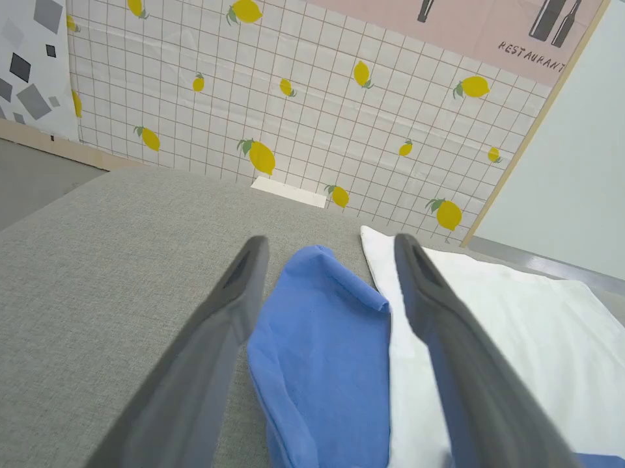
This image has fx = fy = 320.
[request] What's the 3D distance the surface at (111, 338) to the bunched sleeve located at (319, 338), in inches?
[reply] 5.5
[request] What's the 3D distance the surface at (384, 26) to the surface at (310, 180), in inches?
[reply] 16.7
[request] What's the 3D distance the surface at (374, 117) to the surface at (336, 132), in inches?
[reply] 4.1
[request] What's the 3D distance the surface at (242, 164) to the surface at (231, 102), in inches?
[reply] 6.9
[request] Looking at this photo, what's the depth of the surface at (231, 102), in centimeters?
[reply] 84.6
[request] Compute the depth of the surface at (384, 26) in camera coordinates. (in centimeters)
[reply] 71.5
